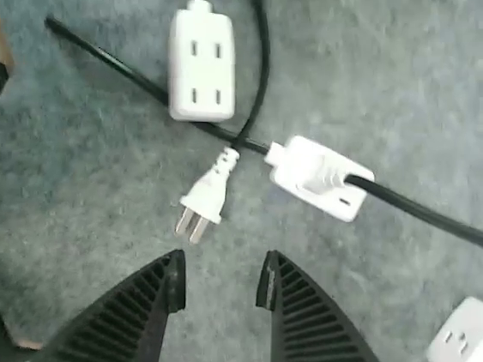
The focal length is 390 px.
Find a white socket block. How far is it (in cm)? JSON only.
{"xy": [201, 69], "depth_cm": 18.4}
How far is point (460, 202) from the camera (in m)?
0.238
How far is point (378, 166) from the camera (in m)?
0.227
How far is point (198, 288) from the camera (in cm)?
22.5
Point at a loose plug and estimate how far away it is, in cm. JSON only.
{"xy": [204, 196], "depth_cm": 20.0}
